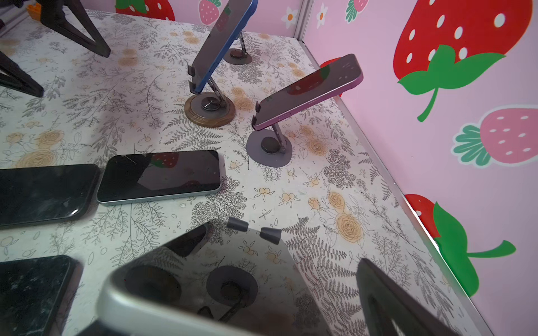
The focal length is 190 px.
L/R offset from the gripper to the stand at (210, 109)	left: 3.8 inches
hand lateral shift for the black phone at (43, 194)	left: 9.8 inches
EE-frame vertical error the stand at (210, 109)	up: 0.6 inches
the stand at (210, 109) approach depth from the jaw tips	11.5 inches
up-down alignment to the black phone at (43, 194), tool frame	down: 1.5 inches
